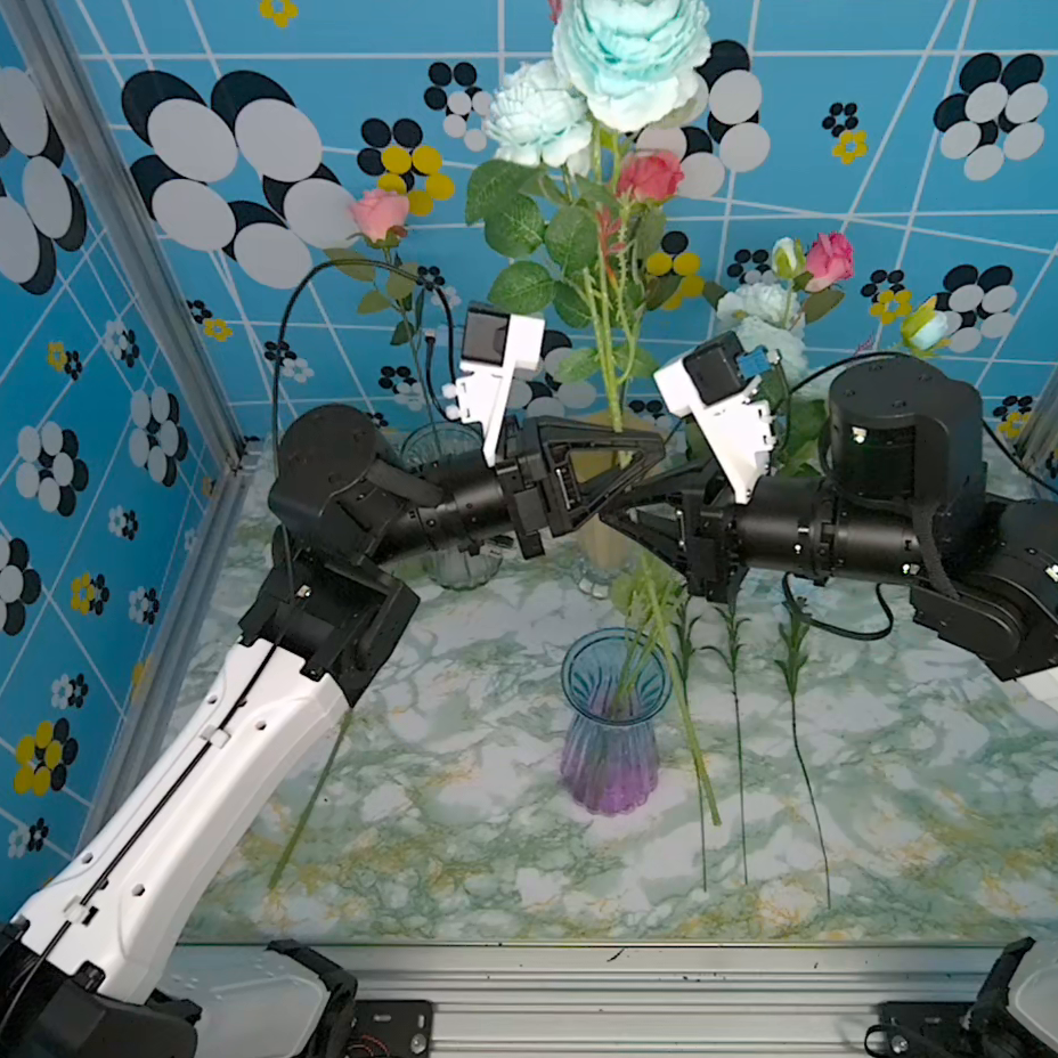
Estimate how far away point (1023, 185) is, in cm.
95.2
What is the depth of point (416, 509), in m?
0.51
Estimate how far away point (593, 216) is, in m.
0.46
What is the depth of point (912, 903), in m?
0.83
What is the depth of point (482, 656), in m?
1.02
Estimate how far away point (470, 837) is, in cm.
87.7
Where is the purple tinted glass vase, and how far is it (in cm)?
(611, 763), 91.0 cm
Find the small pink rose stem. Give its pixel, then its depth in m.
(830, 258), 0.788 m
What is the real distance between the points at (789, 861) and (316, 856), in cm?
48.7
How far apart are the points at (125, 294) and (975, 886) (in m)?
1.16
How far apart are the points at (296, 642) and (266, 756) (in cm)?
6.4
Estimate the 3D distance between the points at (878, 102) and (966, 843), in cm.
78.9
